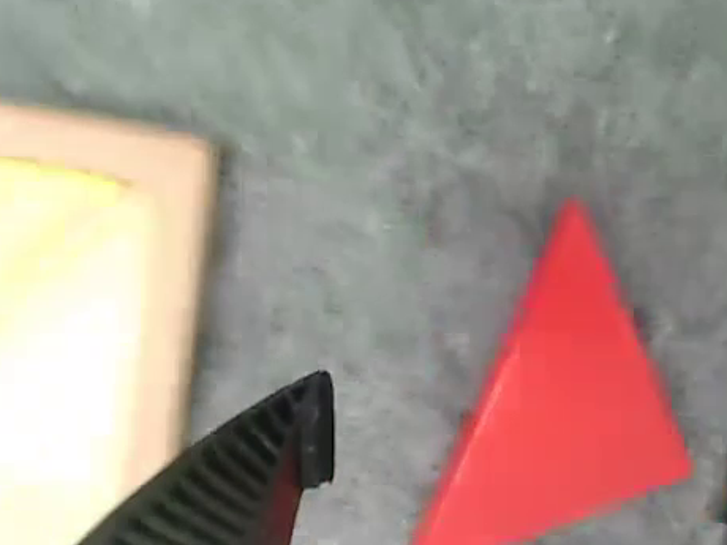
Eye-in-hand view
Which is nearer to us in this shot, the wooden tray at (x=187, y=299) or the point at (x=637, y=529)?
wooden tray at (x=187, y=299)
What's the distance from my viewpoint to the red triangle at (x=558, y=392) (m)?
0.158
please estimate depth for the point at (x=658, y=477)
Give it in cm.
16.3
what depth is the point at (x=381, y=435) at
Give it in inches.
6.6
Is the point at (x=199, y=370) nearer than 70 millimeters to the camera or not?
nope
